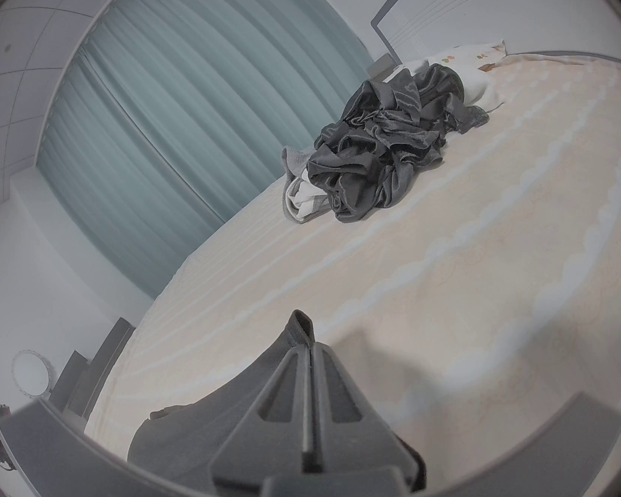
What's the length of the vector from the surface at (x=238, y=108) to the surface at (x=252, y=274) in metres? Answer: ~1.368 m
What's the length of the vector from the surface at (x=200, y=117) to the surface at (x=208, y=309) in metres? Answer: ~1.458 m
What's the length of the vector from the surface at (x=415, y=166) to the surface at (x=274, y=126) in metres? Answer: ~1.320 m
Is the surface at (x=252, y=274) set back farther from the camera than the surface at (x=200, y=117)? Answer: No.
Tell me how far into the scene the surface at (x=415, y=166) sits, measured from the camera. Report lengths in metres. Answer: Around 0.209 m.
